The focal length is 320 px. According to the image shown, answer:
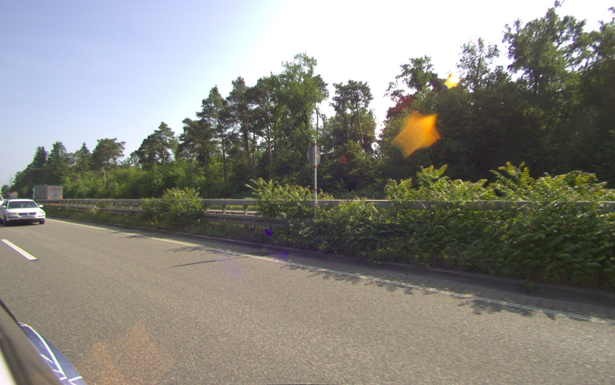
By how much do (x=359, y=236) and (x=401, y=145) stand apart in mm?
33315

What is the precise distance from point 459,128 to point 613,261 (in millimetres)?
32721

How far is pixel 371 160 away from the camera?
140 feet

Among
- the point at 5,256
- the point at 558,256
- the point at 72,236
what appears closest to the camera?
the point at 558,256

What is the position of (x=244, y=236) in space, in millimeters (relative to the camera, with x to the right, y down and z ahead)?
(-1762, 1339, 9748)

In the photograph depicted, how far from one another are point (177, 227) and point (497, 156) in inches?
1306

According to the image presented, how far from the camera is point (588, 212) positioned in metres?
5.11

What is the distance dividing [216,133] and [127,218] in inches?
1784

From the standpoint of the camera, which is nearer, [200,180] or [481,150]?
[481,150]

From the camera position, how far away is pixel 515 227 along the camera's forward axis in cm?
556

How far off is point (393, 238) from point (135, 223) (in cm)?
1285

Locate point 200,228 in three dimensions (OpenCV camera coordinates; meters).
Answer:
(-3.68, 1.31, 11.54)

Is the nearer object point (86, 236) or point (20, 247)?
point (20, 247)

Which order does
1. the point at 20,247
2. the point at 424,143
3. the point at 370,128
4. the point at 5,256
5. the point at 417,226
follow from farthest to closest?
the point at 370,128, the point at 424,143, the point at 20,247, the point at 5,256, the point at 417,226

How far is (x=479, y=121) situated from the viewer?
3556 centimetres

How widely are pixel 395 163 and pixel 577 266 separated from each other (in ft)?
102

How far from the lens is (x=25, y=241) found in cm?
1140

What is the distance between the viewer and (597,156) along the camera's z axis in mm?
26171

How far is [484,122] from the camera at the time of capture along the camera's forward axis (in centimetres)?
3524

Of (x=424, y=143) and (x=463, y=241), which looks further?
(x=424, y=143)

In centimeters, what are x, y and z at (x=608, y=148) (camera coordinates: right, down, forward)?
(2440, -330, 2547)

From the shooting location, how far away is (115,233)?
13.7 metres

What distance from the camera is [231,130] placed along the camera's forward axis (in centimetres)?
5445
